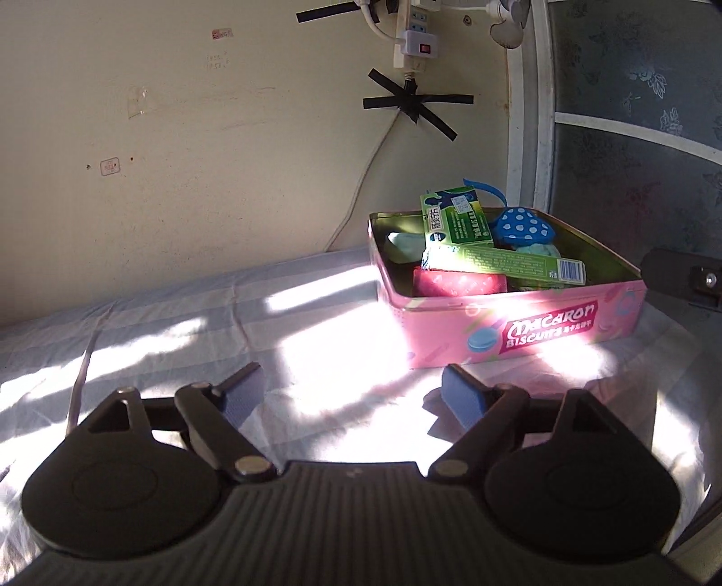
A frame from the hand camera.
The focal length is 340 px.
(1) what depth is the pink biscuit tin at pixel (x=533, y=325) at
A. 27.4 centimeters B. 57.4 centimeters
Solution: A
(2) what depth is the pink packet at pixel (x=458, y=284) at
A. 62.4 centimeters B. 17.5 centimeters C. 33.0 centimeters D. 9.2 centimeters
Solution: C
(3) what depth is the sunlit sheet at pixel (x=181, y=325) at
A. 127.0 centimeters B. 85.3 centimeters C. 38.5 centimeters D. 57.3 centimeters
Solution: C
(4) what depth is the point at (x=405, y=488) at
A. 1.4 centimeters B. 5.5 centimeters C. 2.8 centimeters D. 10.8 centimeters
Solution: B
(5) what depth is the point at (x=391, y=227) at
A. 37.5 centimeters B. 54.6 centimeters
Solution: B
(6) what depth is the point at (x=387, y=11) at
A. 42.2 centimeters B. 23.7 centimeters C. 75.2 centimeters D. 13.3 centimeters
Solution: A
